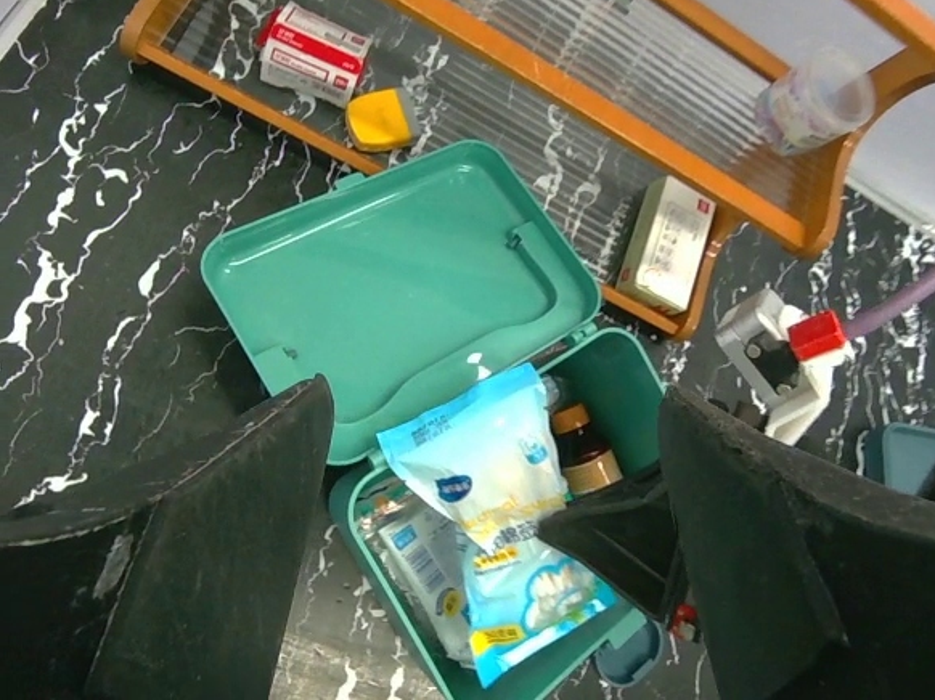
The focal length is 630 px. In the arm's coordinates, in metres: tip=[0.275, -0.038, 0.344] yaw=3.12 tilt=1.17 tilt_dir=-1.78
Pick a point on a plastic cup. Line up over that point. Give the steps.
Plastic cup: pixel (823, 98)
Going straight down, the gripper lands at: (313, 453)
Gap right in the image: about 0.286 m
Gap up in the image: about 0.231 m
Image right, in the arm's axes = (cos(yaw), sin(yaw)) = (cos(3.12), sin(3.12)) = (-1.000, 0.022)
Image up, in the arm's axes = (-sin(yaw), cos(yaw)) = (-0.022, -1.000)
Move = gap right * image right + gap up * image up = 0.286 * (-1.000, 0.022) + 0.231 * (-0.022, -1.000) = (-0.291, -0.225) m
New position = tip + move = (0.275, -0.038) + (-0.291, -0.225) = (-0.016, -0.263) m
Length of the move = sqrt((-0.291)^2 + (-0.225)^2) = 0.368 m
Already lined up (within 0.02 m)? 0.368 >= 0.02, so no
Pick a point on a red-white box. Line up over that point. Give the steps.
Red-white box: pixel (312, 56)
Going straight down, the gripper lands at: (313, 453)
Gap right in the image: about -0.030 m
Gap up in the image: about 0.287 m
Image right, in the arm's axes = (cos(yaw), sin(yaw)) = (cos(3.12), sin(3.12)) = (-1.000, 0.022)
Image up, in the arm's axes = (-sin(yaw), cos(yaw)) = (-0.022, -1.000)
Move = gap right * image right + gap up * image up = -0.030 * (-1.000, 0.022) + 0.287 * (-0.022, -1.000) = (0.024, -0.288) m
New position = tip + move = (0.275, -0.038) + (0.024, -0.288) = (0.299, -0.326) m
Length of the move = sqrt(0.024^2 + (-0.288)^2) = 0.289 m
Already lined up (within 0.02 m)? 0.289 >= 0.02, so no
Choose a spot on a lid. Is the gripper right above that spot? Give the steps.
Lid: pixel (416, 281)
Going straight down, the gripper lands at: (313, 453)
Gap right in the image: about 0.047 m
Gap up in the image: about 0.109 m
Image right, in the arm's axes = (cos(yaw), sin(yaw)) = (cos(3.12), sin(3.12)) = (-1.000, 0.022)
Image up, in the arm's axes = (-sin(yaw), cos(yaw)) = (-0.022, -1.000)
Move = gap right * image right + gap up * image up = 0.047 * (-1.000, 0.022) + 0.109 * (-0.022, -1.000) = (-0.049, -0.108) m
New position = tip + move = (0.275, -0.038) + (-0.049, -0.108) = (0.226, -0.146) m
Length of the move = sqrt((-0.049)^2 + (-0.108)^2) = 0.119 m
Lined up (within 0.02 m)? 0.119 >= 0.02, so no
